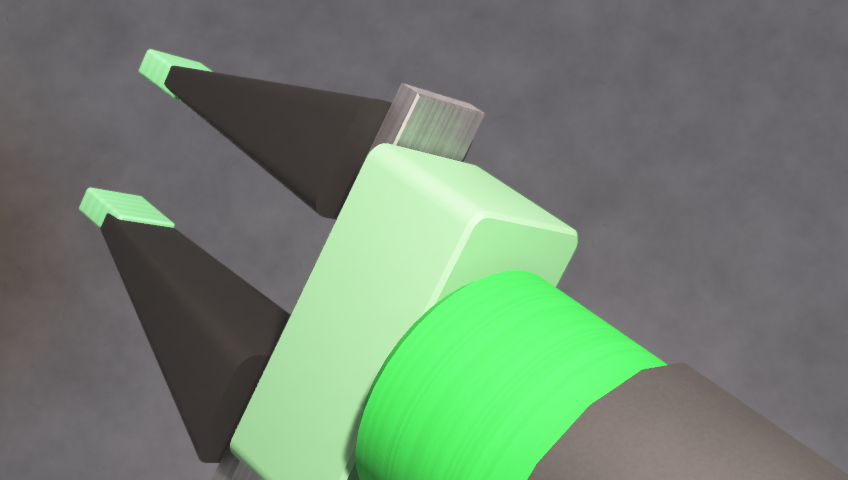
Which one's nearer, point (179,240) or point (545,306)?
point (545,306)
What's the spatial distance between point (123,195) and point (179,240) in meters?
0.022m
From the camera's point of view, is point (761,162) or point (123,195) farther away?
point (761,162)
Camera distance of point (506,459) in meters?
0.259m
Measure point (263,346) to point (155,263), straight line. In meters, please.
0.039m
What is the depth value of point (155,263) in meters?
0.344m
